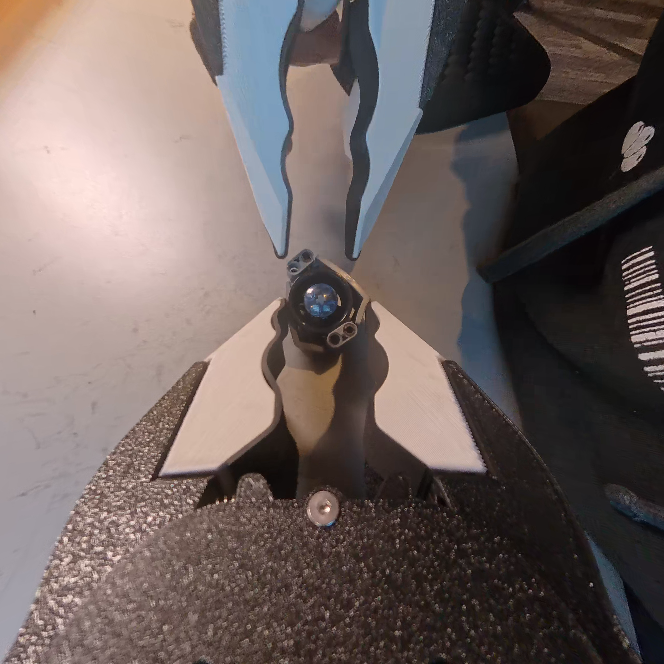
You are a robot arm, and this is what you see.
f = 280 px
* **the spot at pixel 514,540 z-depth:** 5.1 cm
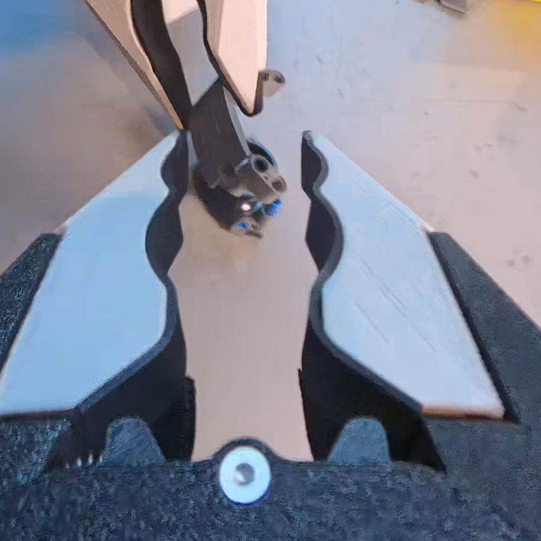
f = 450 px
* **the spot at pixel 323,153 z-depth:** 11.8 cm
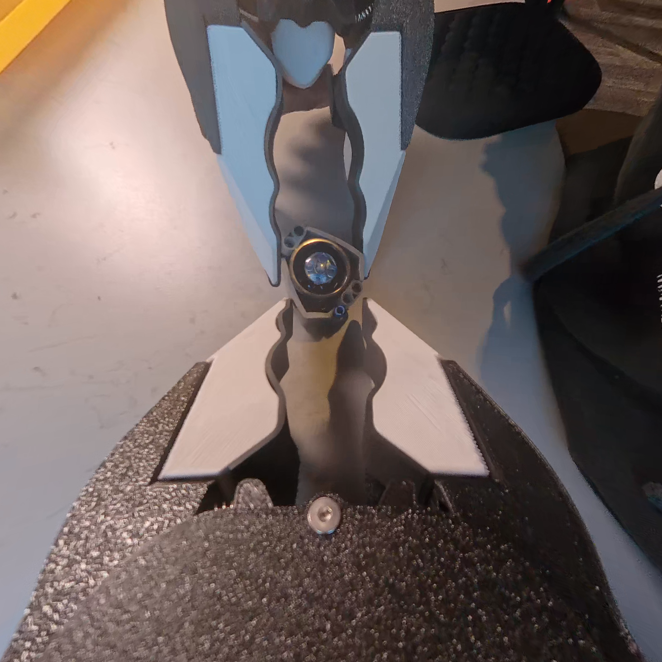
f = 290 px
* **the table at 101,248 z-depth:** 17.4 cm
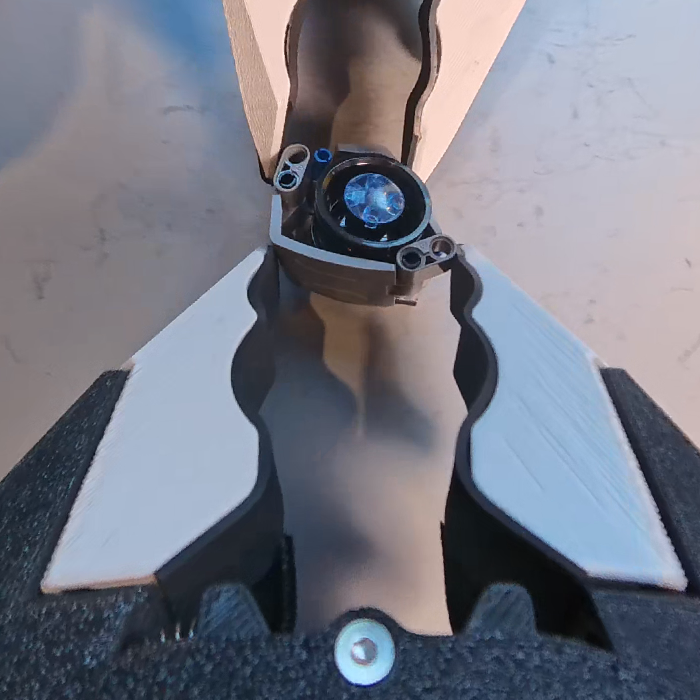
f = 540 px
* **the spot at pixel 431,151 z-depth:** 14.8 cm
